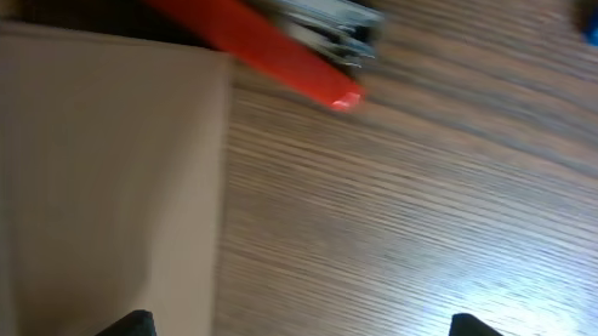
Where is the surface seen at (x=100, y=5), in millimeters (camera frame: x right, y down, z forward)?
(-76, -62, 153)

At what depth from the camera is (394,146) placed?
147 millimetres

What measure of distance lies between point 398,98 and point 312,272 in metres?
0.080

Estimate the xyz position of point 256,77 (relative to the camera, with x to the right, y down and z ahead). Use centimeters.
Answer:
(-1.6, -3.4, 14.9)

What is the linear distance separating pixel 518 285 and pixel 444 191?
1.97 inches

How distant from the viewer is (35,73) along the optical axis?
0.240ft

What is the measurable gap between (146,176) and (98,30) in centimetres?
7.9

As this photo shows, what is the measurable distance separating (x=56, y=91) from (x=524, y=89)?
0.450ft

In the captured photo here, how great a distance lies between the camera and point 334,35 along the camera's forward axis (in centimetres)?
12.7

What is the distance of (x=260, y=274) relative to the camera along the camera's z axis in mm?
172

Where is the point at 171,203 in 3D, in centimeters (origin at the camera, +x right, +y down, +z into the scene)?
(-4.1, 1.1, 12.7)

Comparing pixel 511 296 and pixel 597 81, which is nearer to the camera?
pixel 597 81

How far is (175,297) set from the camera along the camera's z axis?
5.53 inches

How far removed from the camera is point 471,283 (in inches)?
6.12

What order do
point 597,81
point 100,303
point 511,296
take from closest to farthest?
point 100,303 → point 597,81 → point 511,296

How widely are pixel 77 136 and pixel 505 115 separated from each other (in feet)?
0.431

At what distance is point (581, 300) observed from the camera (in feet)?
0.490

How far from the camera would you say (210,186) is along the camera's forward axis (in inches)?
6.08

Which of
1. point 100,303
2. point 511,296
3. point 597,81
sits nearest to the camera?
point 100,303

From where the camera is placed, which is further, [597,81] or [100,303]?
[597,81]

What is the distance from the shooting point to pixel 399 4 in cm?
13.4

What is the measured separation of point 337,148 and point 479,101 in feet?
0.173

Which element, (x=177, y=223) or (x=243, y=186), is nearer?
(x=177, y=223)
